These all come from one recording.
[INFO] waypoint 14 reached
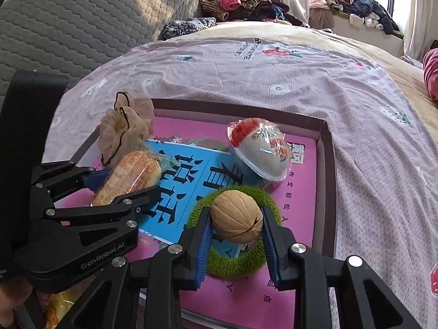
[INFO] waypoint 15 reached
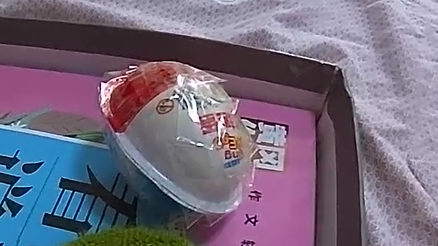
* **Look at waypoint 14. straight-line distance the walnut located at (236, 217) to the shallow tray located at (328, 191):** 98 mm.
